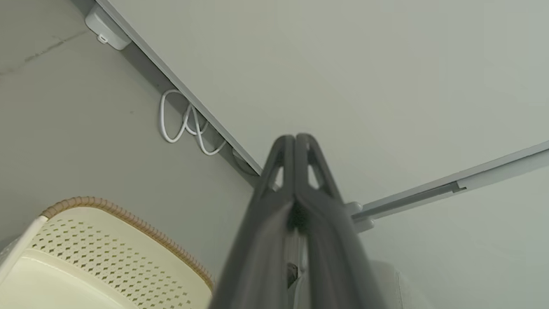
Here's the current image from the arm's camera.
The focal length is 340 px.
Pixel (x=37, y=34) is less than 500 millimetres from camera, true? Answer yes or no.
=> no
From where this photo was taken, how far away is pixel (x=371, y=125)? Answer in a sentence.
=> Pixel (x=371, y=125) sits about 769 millimetres away.
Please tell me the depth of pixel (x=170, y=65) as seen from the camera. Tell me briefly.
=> Somewhere near 744 millimetres.
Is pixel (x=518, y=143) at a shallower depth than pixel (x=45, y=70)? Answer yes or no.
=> no
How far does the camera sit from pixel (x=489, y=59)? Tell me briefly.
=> Roughly 624 millimetres from the viewpoint.
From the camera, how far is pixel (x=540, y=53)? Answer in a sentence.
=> I'd estimate 600 millimetres.
